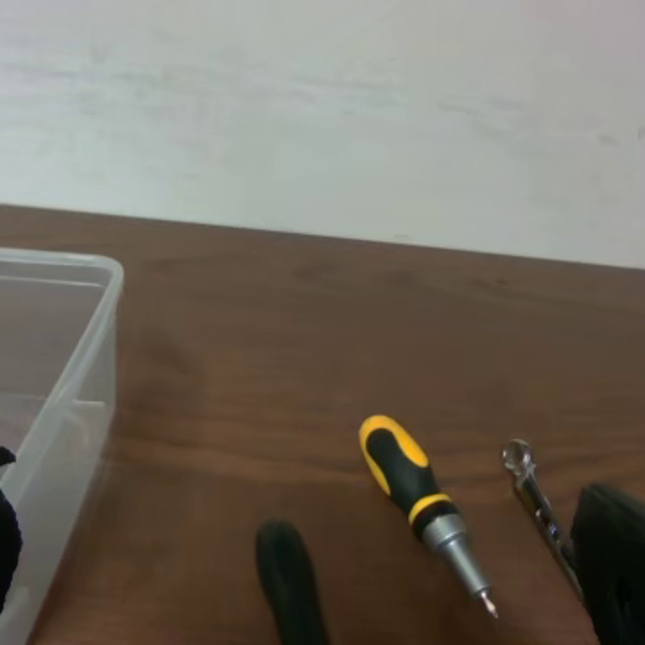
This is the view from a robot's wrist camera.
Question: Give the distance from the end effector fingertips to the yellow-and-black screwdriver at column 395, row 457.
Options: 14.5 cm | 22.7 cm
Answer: 22.7 cm

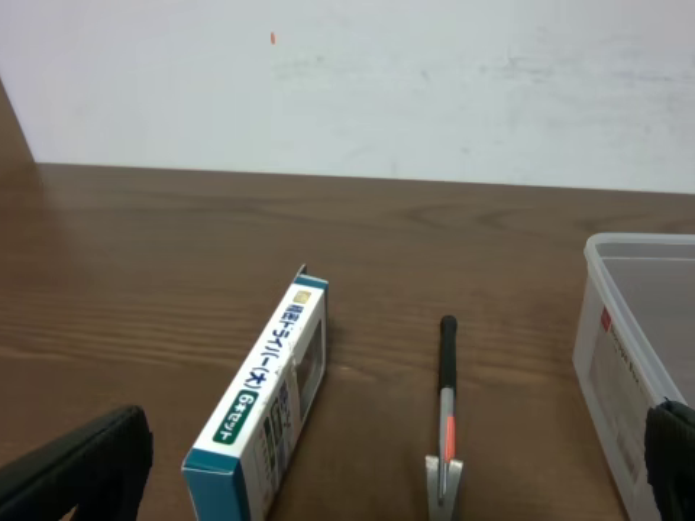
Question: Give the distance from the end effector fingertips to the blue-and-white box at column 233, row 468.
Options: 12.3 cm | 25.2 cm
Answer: 12.3 cm

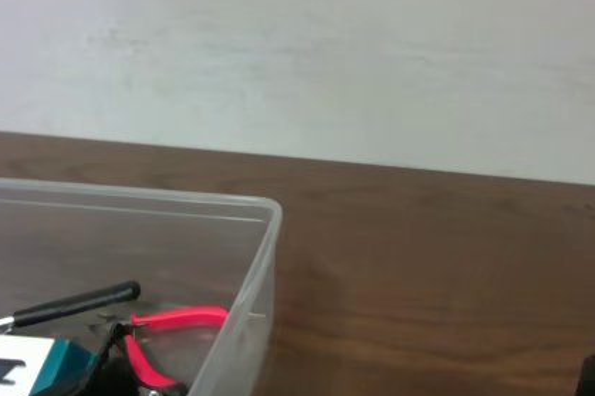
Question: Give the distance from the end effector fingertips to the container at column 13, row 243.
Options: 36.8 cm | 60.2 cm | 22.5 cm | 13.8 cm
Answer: 36.8 cm

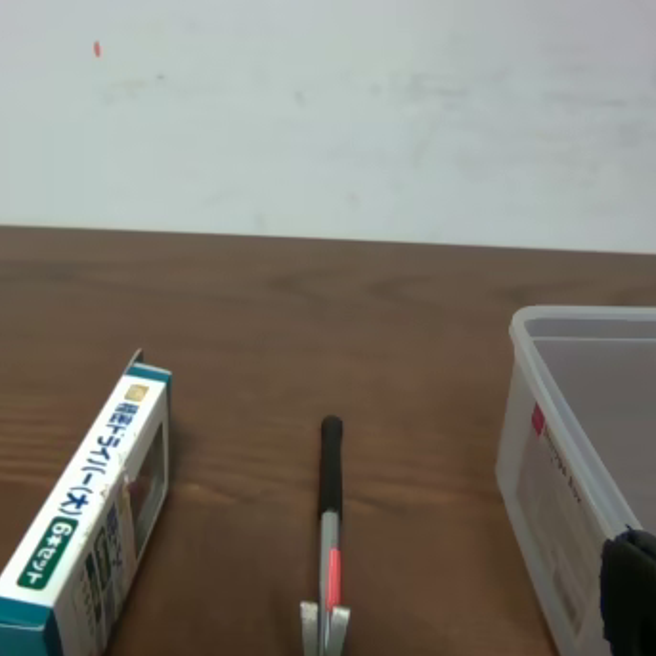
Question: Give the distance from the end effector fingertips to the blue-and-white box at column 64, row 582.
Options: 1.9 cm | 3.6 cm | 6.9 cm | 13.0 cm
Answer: 13.0 cm

